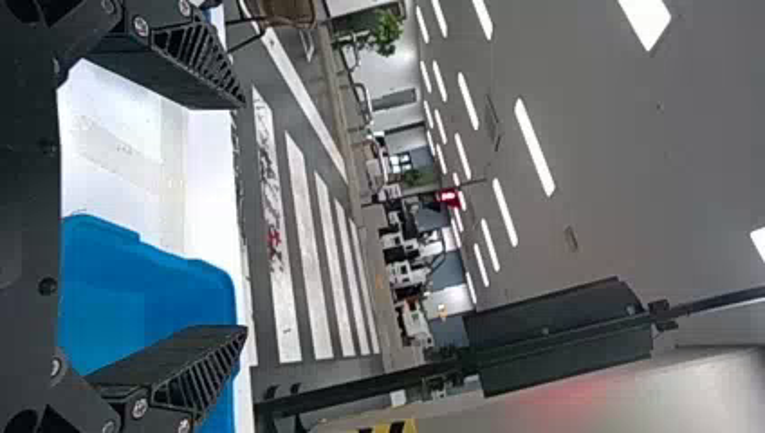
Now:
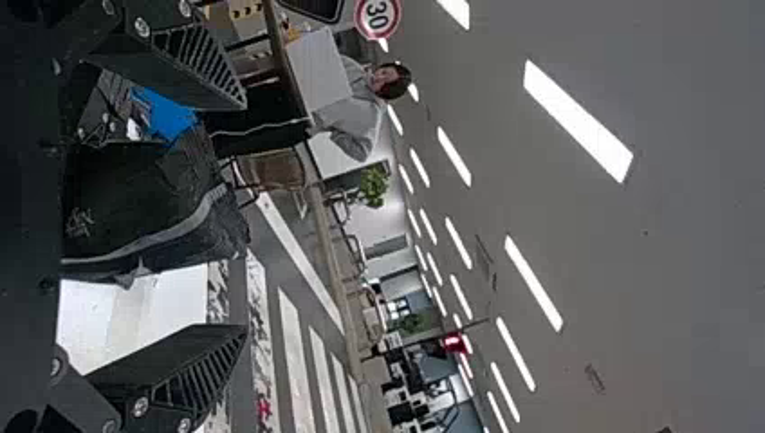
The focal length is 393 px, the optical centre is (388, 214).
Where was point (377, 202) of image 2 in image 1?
[389, 50]
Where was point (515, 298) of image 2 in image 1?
[514, 162]
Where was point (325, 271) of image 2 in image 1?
[331, 119]
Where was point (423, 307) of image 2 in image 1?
[424, 163]
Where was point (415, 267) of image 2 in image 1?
[422, 123]
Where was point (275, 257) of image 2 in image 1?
[282, 100]
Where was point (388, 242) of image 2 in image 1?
[396, 95]
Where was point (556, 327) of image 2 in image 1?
[548, 192]
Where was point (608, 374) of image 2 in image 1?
[585, 236]
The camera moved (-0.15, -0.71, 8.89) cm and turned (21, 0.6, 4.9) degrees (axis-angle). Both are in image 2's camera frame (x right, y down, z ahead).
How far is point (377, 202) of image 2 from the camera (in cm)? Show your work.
Same point in image 1: (389, 50)
Lens distortion: small
Without the rotation = (389, 50) rotated by (-21, -0.6, -4.9) degrees = (378, 203)
Shift in x = 378 − 377 = 1 px, too small to triangulate
Depth by eye ≈ 825.2 cm
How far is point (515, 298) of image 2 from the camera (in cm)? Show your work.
Same point in image 1: (514, 162)
Lens distortion: small
Without the rotation = (514, 162) rotated by (-21, -0.6, -4.9) degrees = (513, 297)
Shift in x = 513 − 515 = -2 px, too small to triangulate
Depth by eye ≈ 540.2 cm
